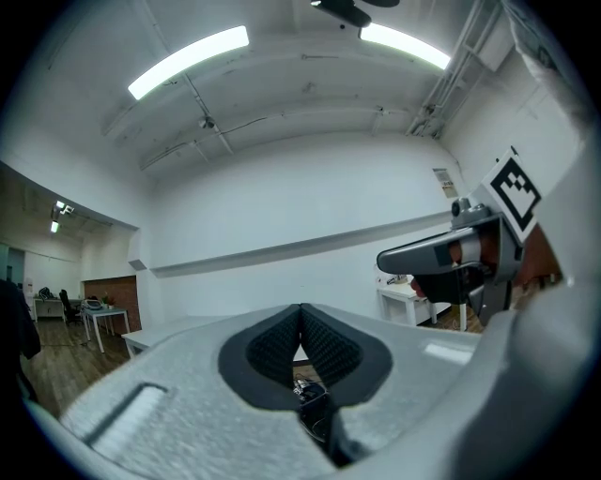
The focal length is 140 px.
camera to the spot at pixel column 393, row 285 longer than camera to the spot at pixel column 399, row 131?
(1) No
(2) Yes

1

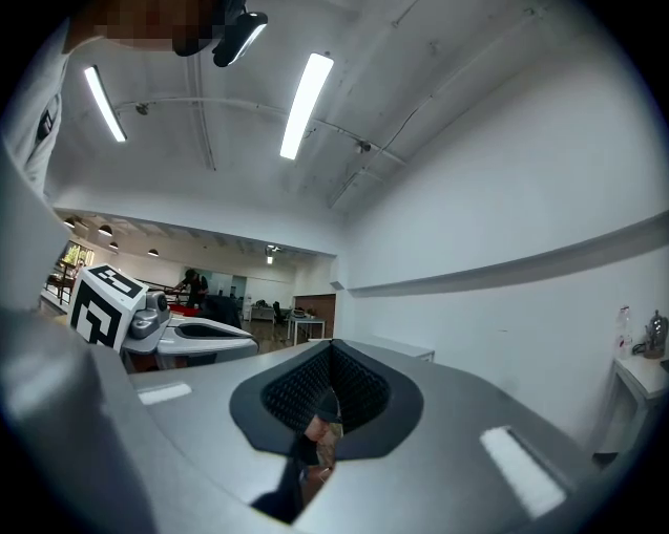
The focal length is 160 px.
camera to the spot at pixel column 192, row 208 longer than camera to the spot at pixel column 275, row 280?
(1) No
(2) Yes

1

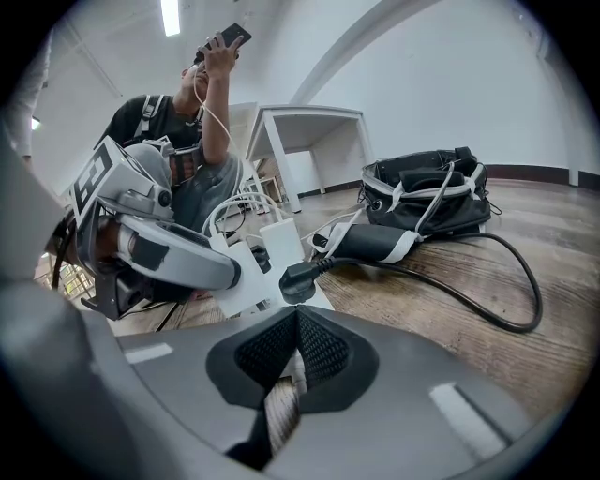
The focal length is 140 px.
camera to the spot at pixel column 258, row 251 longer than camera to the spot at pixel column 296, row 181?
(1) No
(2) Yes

1

